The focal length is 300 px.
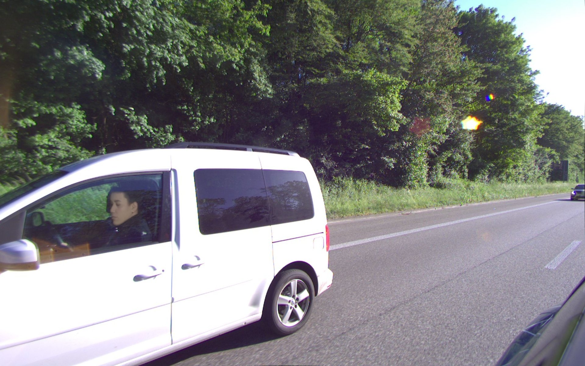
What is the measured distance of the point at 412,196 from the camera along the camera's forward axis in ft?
54.5

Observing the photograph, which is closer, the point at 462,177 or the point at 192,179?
the point at 192,179

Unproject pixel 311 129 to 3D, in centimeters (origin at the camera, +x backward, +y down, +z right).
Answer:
(-2026, -320, 155)

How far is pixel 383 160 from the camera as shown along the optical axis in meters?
19.2

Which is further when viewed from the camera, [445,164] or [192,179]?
[445,164]

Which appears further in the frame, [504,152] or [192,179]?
[504,152]

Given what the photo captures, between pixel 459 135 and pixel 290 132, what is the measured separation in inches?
768

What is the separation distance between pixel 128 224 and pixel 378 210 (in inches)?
471

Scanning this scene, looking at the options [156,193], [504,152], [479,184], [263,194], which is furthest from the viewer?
[504,152]

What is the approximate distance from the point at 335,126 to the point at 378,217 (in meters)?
7.38

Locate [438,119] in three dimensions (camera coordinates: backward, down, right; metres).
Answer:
(-19.95, -3.80, 9.88)

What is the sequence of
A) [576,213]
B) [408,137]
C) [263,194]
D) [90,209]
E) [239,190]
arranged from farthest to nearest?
[408,137] → [576,213] → [90,209] → [263,194] → [239,190]

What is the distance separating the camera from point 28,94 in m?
8.53

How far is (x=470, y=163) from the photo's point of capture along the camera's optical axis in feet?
100

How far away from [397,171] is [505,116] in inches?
876

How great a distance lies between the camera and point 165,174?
234 centimetres

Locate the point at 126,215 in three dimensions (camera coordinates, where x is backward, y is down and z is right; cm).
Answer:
(-208, 24, -112)

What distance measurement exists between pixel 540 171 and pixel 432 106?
132ft

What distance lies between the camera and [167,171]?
2374 millimetres

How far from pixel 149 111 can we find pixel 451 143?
2635cm

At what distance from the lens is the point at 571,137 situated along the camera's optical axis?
63009 mm

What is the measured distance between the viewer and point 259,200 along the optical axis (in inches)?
112

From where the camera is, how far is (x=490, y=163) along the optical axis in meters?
36.4
